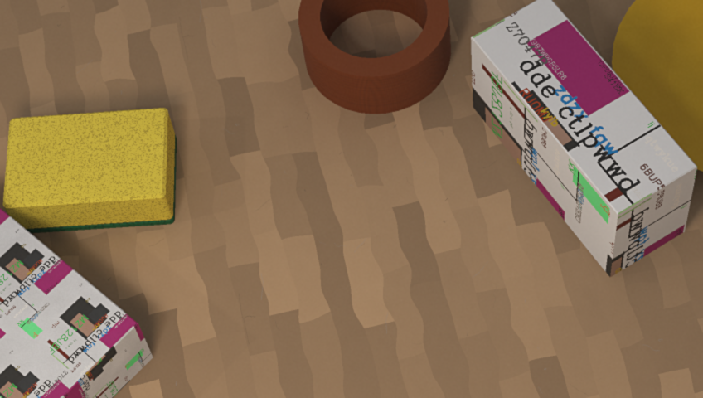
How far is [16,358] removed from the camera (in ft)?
3.526

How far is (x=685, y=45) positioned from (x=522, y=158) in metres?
0.154

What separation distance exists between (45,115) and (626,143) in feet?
1.399

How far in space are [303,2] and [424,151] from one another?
0.137 meters

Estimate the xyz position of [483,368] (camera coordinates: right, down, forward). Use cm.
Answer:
(8.6, 11.1, 110.6)

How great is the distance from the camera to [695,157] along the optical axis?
3.779 feet

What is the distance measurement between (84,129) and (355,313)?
0.229 meters

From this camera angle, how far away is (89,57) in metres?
1.253

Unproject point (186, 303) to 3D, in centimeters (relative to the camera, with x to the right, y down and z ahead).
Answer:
(-11.2, 7.0, 114.7)

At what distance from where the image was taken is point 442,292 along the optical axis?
1.136 meters

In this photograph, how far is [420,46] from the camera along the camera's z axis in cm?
117.8

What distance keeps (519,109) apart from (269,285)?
0.206 meters

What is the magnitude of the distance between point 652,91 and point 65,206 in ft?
1.364

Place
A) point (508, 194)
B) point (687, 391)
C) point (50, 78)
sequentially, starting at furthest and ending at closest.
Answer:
point (50, 78) > point (508, 194) > point (687, 391)

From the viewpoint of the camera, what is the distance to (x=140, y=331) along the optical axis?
1090 mm

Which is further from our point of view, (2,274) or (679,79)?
(679,79)

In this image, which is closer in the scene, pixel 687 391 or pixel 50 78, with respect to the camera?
pixel 687 391

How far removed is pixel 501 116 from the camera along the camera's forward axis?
45.61 inches

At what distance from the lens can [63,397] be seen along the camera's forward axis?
106.0 centimetres

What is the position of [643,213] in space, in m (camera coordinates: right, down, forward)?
(0.186, 0.009, 1.078)

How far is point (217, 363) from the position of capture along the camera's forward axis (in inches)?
44.20

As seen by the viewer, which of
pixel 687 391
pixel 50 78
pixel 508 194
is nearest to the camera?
pixel 687 391

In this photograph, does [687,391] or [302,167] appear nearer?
[687,391]
